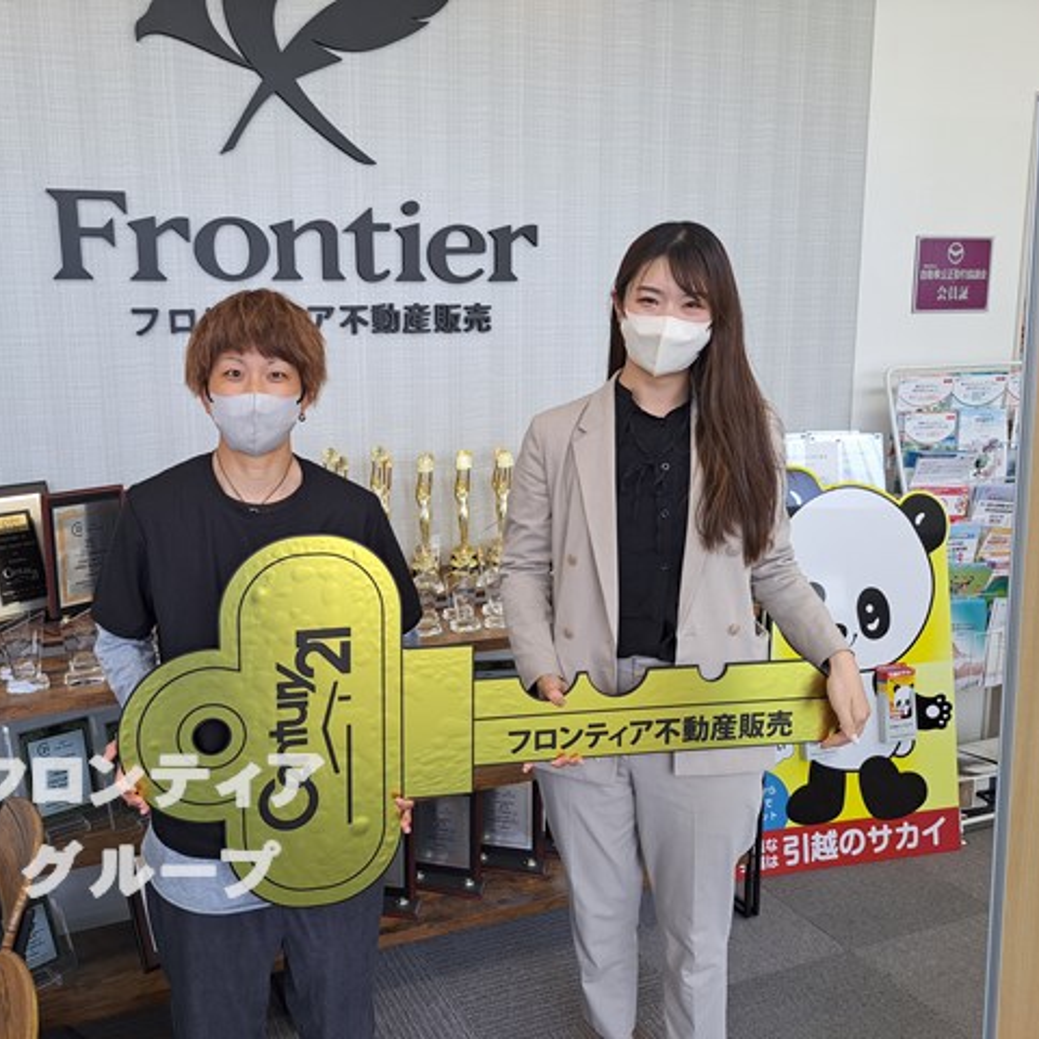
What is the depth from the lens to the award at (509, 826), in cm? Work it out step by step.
Opposite edges: (513, 784), (513, 871)
Actual span parallel to the image plane: about 25.2 cm
Apparent span = 871 - 784 = 87 px
Focal length: about 960 px
Distance from the camera = focal length * actual span / apparent span = 960 * 25.2 / 87 = 278.1 cm
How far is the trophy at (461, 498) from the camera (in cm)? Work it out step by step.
Opposite edges: (464, 450), (464, 573)
Actual span parallel to the image plane: about 34.1 cm
Apparent span = 573 - 450 = 123 px
Distance from the camera = focal length * actual span / apparent span = 960 * 34.1 / 123 = 266.1 cm
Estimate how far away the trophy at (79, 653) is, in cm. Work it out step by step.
Opposite edges: (78, 613), (84, 686)
Actual span parallel to the image plane: about 14.9 cm
Apparent span = sqrt((84 - 78)^2 + (686 - 613)^2) = 73 px
Distance from the camera = focal length * actual span / apparent span = 960 * 14.9 / 73 = 195.9 cm
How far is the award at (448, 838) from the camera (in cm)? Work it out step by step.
Opposite edges: (448, 796), (449, 893)
Actual span parallel to the image plane: about 24.0 cm
Apparent span = sqrt((449 - 448)^2 + (893 - 796)^2) = 97 px
Distance from the camera = focal length * actual span / apparent span = 960 * 24.0 / 97 = 237.5 cm
